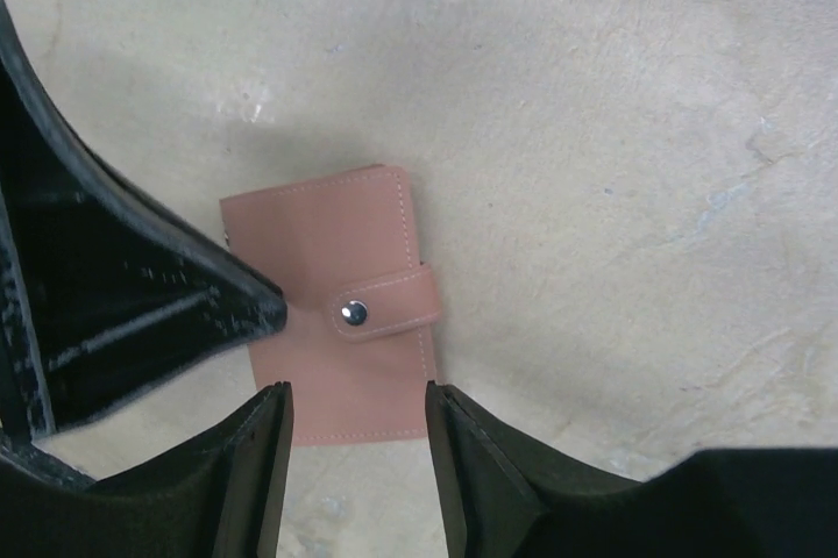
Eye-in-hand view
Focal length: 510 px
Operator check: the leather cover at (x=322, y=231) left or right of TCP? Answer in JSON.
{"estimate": "left"}

